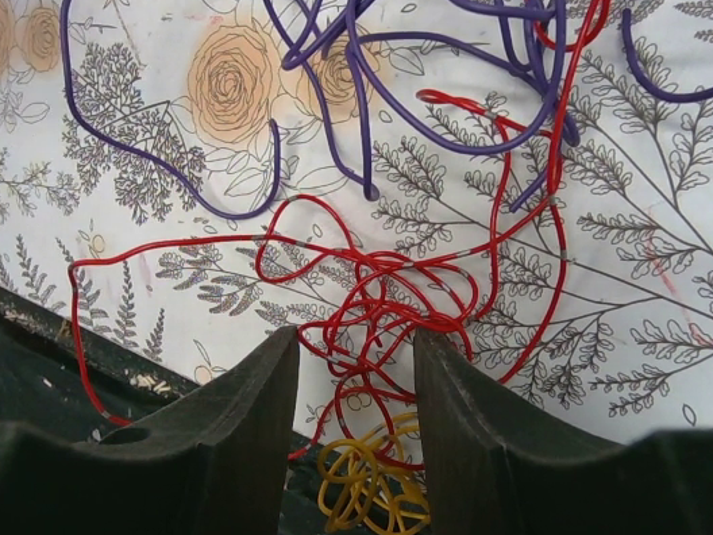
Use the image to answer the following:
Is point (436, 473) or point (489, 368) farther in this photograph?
point (489, 368)

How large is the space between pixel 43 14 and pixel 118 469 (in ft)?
0.796

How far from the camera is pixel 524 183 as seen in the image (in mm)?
136

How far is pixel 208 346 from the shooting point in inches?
7.59

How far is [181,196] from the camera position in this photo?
0.633ft

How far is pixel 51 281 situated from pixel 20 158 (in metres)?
0.057

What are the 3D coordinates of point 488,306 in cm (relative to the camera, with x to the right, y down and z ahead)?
(3.5, 1.0, 14.3)

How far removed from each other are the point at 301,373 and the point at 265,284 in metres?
0.032

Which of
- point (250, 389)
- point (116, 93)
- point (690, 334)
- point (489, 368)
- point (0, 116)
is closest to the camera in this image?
point (250, 389)

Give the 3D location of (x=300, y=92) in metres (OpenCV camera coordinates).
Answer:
(-0.017, -0.054, 0.165)

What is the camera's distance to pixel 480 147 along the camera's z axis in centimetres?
11.9

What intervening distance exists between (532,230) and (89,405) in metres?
0.207

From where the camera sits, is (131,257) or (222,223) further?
(131,257)

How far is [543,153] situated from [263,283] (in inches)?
3.80

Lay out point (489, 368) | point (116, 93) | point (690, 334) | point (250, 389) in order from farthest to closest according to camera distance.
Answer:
point (116, 93) → point (489, 368) → point (690, 334) → point (250, 389)

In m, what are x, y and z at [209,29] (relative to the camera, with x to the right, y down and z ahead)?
(-0.050, -0.081, 0.180)

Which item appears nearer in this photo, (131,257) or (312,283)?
(312,283)

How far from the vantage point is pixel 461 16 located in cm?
14.0

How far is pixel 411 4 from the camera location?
14.6cm

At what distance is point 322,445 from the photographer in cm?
17.3

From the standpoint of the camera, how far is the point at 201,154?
0.187 metres

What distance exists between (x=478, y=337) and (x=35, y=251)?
203mm

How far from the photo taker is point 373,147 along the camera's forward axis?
0.155 meters
